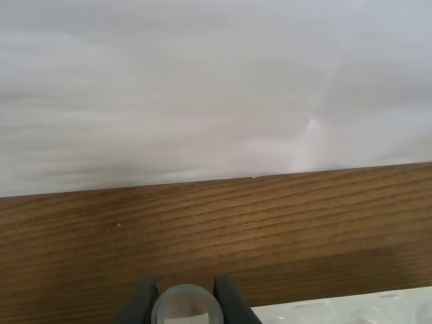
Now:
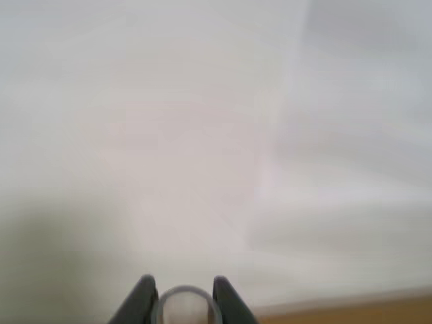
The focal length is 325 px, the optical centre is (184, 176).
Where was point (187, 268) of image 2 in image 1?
[229, 104]
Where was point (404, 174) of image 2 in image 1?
out of view
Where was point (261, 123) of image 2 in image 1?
out of view
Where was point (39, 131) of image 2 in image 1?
out of view
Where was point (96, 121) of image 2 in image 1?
out of view
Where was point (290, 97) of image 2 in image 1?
out of view
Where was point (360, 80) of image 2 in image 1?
out of view
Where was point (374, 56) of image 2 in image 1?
out of view
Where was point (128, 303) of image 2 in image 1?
on the gripper
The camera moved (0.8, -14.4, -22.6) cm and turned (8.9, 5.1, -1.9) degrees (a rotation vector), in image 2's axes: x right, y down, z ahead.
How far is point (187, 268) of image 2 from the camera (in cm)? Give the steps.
Same point in image 1: (229, 104)
Lens distortion: small
With the camera's turn undone = (229, 104) rotated by (-8.9, -5.1, 1.9) degrees = (201, 157)
Shift in y = 157 - 268 = -111 px
Pixels from centre = 157 - 176 = -19 px
Depth = (focal length * move down - pixels from centre * move ahead) / shift = (325 * (-14.4) - (-19) * (-22.6)) / (-111) = (-4680 - 429.4) / (-111) = -5109.4 / (-111) = 46.0 cm
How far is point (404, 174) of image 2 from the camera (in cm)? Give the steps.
Same point in image 1: out of view, so can't triangulate
Depth ≈ 41.8 cm
